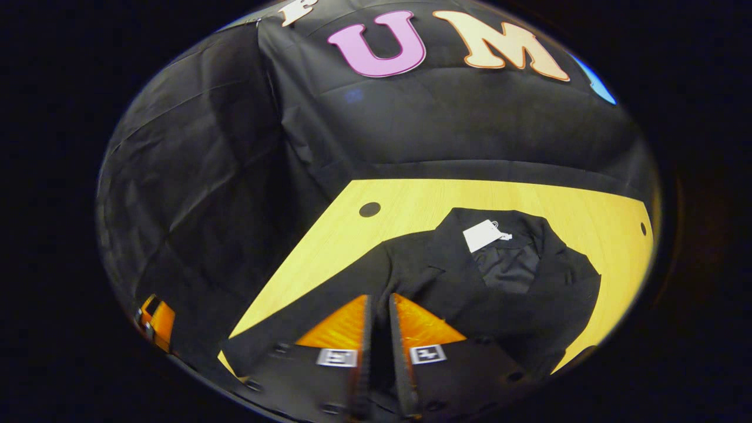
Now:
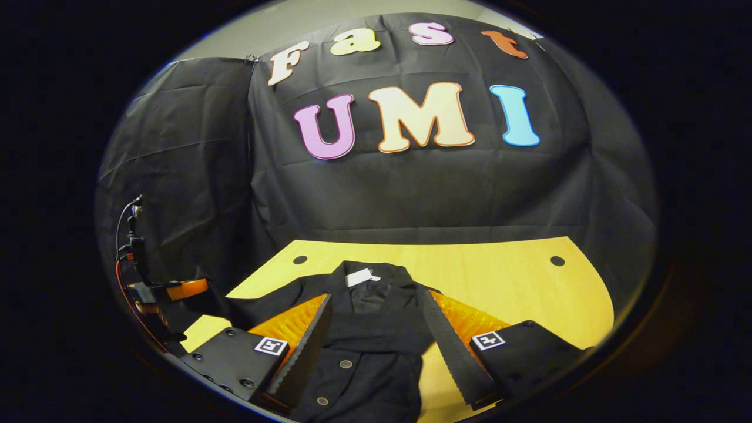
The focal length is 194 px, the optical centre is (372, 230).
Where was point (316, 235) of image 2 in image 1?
[376, 171]
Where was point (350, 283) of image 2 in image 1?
[471, 246]
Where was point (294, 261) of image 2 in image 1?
[360, 212]
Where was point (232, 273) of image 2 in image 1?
[275, 237]
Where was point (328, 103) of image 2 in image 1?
[376, 20]
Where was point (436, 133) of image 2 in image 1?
[530, 60]
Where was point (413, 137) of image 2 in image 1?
[507, 58]
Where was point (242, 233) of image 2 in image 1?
[278, 184]
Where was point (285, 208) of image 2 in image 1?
[332, 143]
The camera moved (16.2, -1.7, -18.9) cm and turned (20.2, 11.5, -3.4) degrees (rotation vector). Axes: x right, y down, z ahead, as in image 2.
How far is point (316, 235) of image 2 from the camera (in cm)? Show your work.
Same point in image 1: (376, 171)
Lens distortion: too large to triangulate
Estimated depth ~ 95.2 cm
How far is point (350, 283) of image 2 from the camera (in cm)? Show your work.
Same point in image 1: (471, 246)
Lens distortion: too large to triangulate
Estimated depth ~ 48.6 cm
